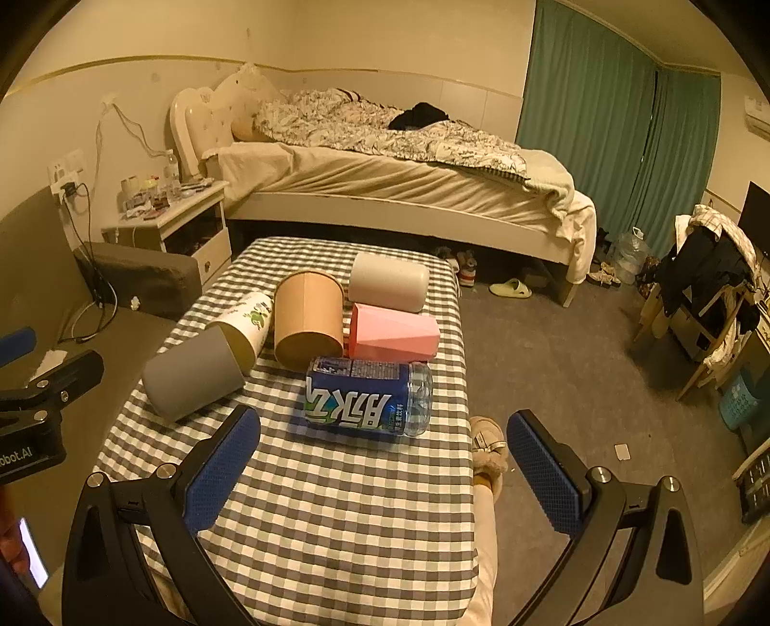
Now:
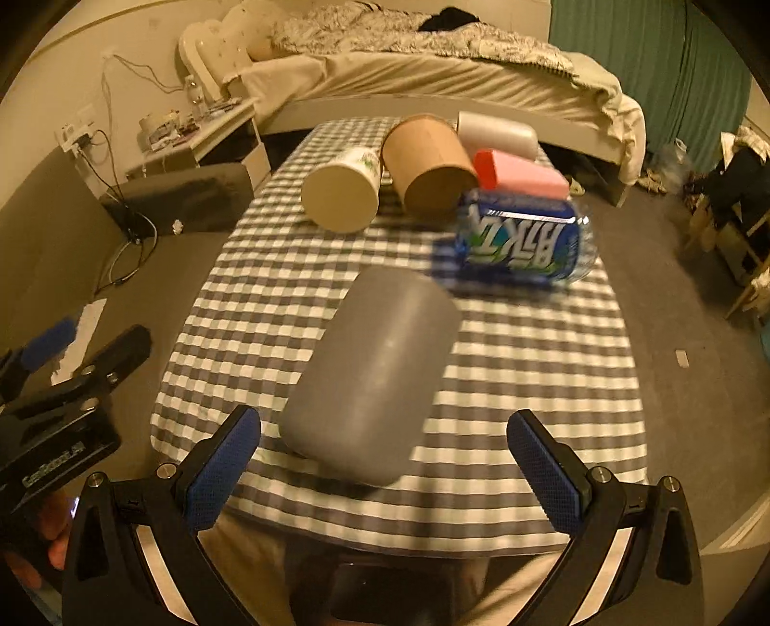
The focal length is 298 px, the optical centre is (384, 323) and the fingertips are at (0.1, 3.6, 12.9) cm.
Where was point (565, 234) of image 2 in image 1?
[391, 404]
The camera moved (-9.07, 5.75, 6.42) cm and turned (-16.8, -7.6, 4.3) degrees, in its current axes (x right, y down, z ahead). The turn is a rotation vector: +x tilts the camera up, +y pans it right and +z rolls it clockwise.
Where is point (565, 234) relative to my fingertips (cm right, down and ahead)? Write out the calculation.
In image 1: (391, 404)
Lens distortion: too large to triangulate
Depth ≈ 18.0 cm
Right of the camera ≈ 13.1 cm
Down from the camera ≈ -6.4 cm
From the fingertips = (right, down, depth) - fingertips = (13.1, -6.4, 18.0) - (0.1, 3.6, 12.9) = (13.0, -10.0, 5.1) cm
Between the fingers? no
